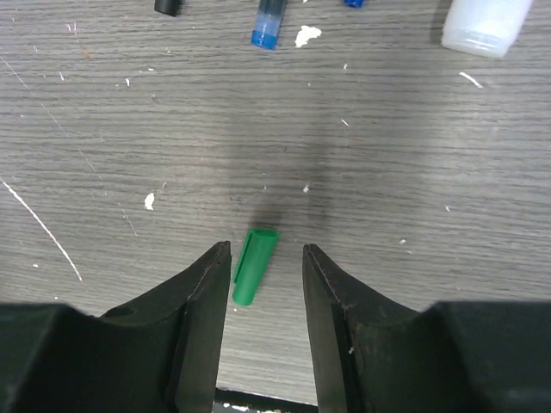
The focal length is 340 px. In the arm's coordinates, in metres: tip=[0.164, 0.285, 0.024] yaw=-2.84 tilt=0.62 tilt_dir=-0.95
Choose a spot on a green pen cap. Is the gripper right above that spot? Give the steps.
Green pen cap: pixel (261, 240)
Where the gripper would land: (269, 245)
Error right in the image ≈ -0.004 m
Error up in the image ≈ 0.002 m
Image right, in the arm's axes = (cos(yaw), sin(yaw)) = (cos(-2.84), sin(-2.84)) = (-0.955, -0.297)
Image up, in the arm's axes = (-sin(yaw), cos(yaw)) = (0.297, -0.955)
Move = error right × image right + error up × image up = -0.004 × (-0.955, -0.297) + 0.002 × (0.297, -0.955) = (0.004, -0.001) m
Target = tip + move = (0.164, 0.285) + (0.004, -0.001) = (0.168, 0.284) m
Length of the move = √(0.004² + (-0.001)²) = 0.004 m
Lined up (within 0.02 m)? 0.004 < 0.02, so yes
